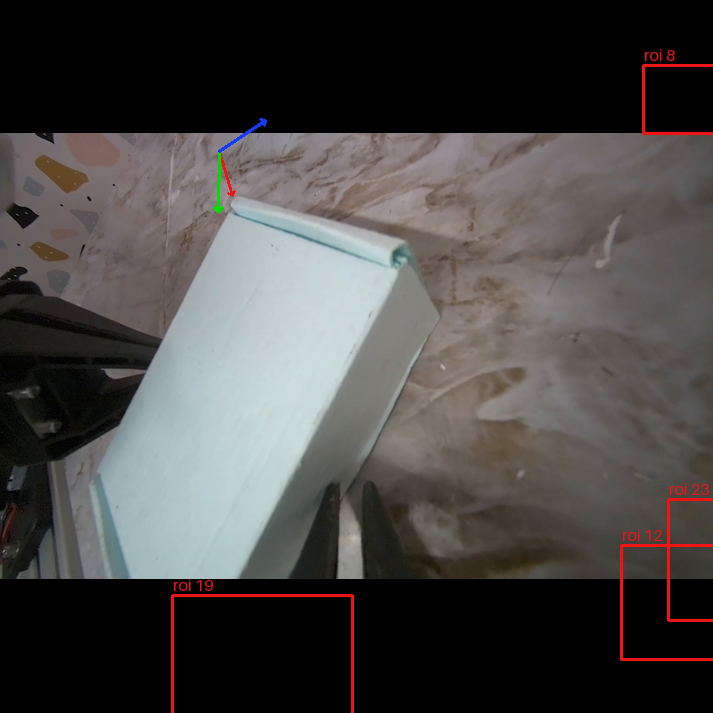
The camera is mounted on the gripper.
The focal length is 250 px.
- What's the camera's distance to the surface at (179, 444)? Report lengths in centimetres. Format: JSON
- {"value_cm": 10.3}
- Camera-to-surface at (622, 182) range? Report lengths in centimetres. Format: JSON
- {"value_cm": 8.4}
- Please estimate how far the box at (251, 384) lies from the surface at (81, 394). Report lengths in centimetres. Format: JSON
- {"value_cm": 11.7}
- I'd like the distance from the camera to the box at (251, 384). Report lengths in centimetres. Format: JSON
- {"value_cm": 9.1}
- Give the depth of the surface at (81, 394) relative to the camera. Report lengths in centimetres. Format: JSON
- {"value_cm": 13.4}
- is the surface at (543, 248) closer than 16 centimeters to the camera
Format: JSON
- {"value": true}
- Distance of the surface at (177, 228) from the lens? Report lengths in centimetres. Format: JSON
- {"value_cm": 25.0}
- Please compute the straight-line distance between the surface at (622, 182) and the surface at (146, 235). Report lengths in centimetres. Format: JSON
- {"value_cm": 39.1}
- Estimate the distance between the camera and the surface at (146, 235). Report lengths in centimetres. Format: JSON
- {"value_cm": 28.7}
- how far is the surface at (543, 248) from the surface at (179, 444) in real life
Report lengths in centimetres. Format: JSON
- {"value_cm": 15.8}
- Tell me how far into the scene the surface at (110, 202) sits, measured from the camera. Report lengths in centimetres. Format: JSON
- {"value_cm": 40.1}
